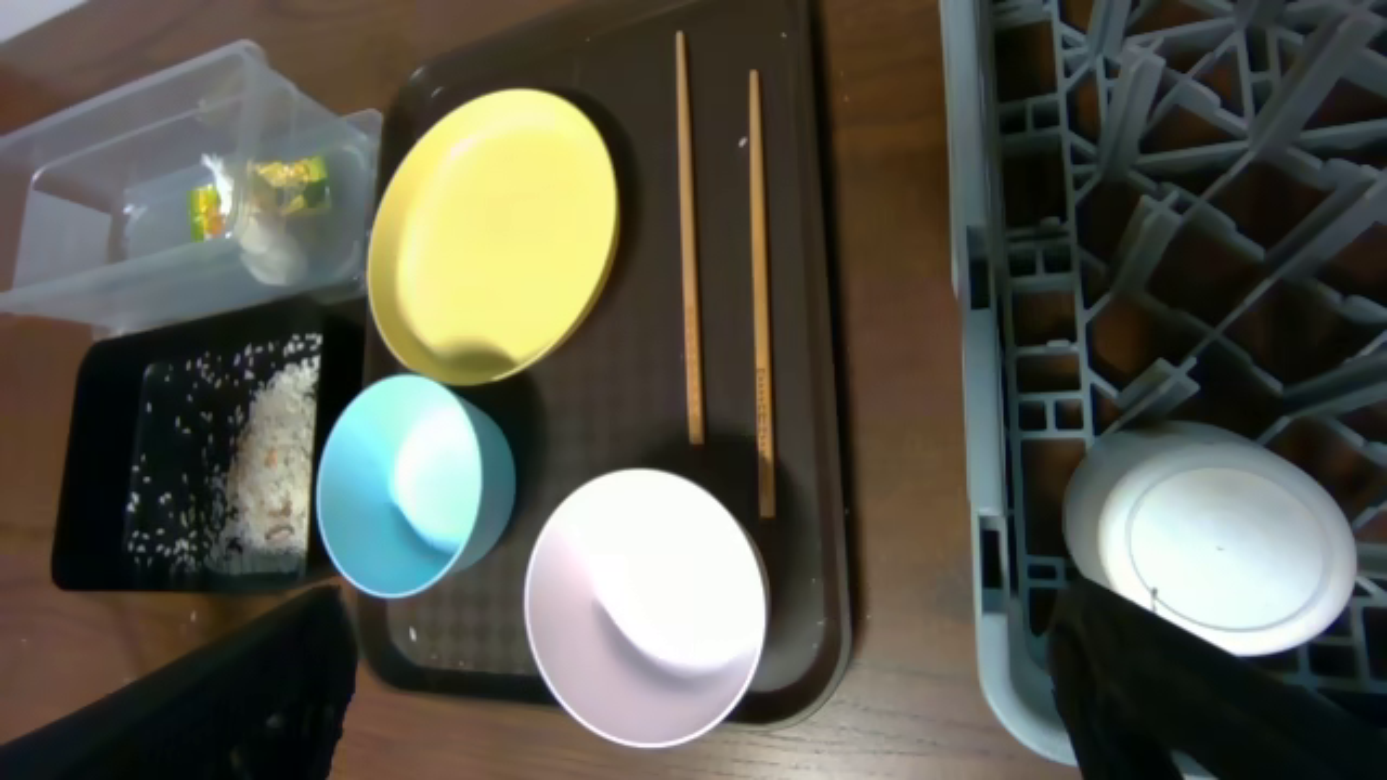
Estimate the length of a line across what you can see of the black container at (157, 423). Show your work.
Physical span ≈ 19.4 cm
Edge pixels: (206, 590), (209, 319)
Apparent span = sqrt((209 - 206)^2 + (590 - 319)^2) = 271 px
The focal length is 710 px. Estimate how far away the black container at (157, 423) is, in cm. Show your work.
Depth = focal length * physical span / apparent span = 710 * 19.4 / 271 = 50.8 cm
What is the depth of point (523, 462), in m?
0.402
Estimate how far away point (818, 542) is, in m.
0.327
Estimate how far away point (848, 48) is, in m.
0.366
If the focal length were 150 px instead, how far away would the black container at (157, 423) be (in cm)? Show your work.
Depth = focal length * physical span / apparent span = 150 * 19.4 / 271 = 10.7 cm
